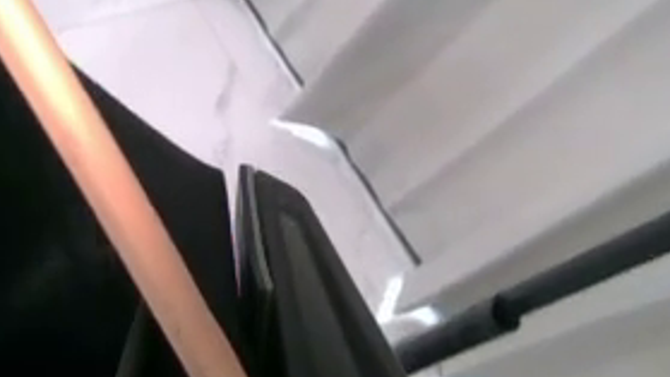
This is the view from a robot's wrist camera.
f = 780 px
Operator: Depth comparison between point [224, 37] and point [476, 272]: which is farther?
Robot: Point [224, 37]
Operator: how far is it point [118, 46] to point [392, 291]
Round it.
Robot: 0.7 m
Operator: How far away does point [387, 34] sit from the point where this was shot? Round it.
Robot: 1.3 m
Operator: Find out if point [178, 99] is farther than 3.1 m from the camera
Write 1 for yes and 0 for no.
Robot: 0
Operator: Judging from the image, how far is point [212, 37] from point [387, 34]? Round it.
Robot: 0.4 m
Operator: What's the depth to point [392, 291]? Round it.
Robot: 1.5 m
